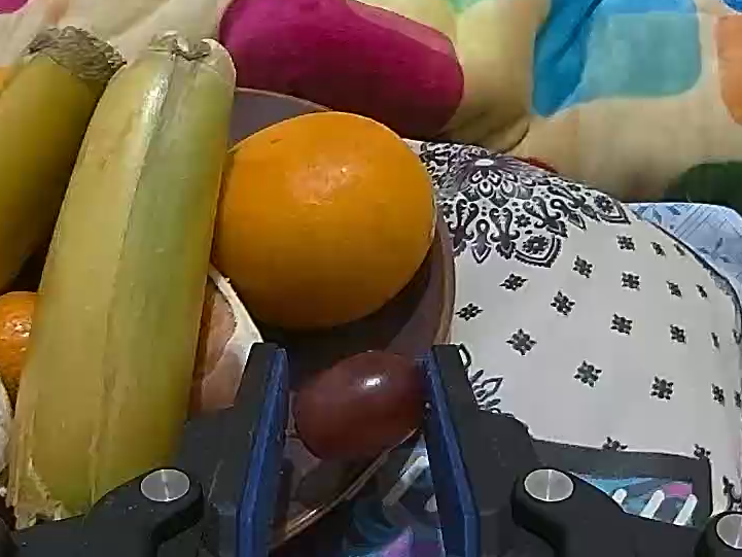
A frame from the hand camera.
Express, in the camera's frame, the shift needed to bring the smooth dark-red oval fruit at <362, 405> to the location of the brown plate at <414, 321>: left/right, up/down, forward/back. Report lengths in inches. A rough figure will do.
right: 1 / up: 0 / forward: 2
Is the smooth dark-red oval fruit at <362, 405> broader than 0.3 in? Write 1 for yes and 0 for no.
1
